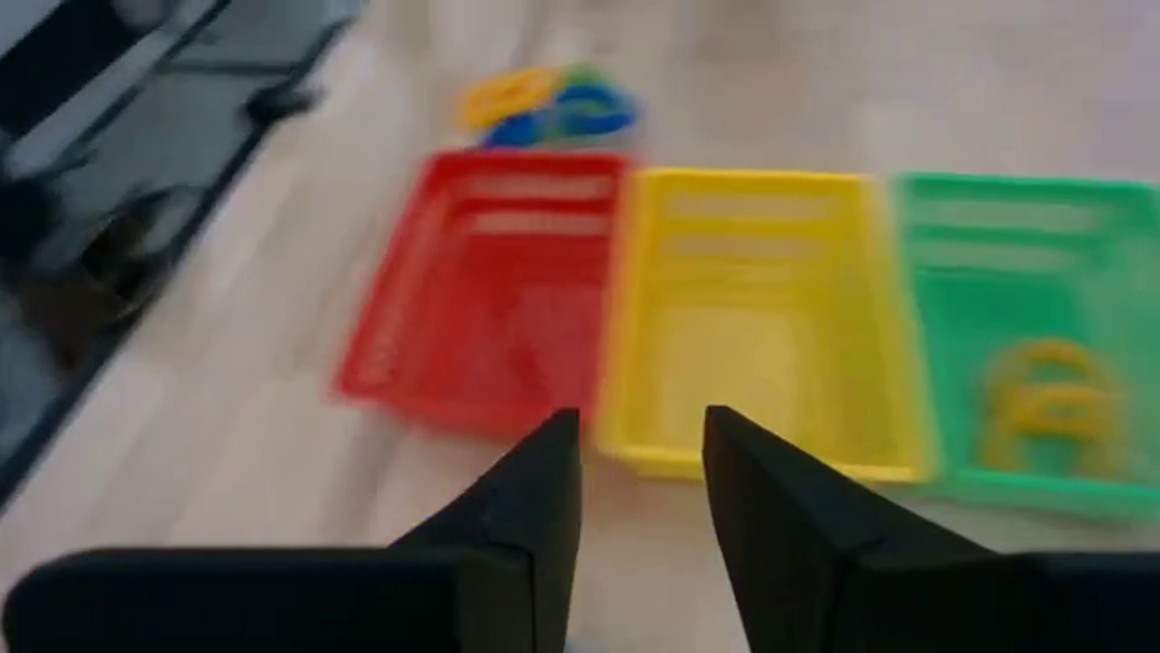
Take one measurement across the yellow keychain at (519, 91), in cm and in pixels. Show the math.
Real size ≈ 7.6 cm
Edge pixels: (458, 115), (561, 76)
Size in pixels = √((561 − 458)² + (115 − 76)²) = 110 px
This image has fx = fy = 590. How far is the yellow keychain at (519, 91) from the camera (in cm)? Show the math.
Depth = focal length × real size ÷ size in pixels = 590 × 7.6 ÷ 110 = 40.8 cm
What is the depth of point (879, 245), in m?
0.248
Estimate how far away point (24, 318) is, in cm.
31.9
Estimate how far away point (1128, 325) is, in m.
0.250
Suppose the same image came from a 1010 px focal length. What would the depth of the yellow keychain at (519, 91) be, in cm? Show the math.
Depth = focal length × real size ÷ size in pixels = 1010 × 7.6 ÷ 110 = 69.8 cm
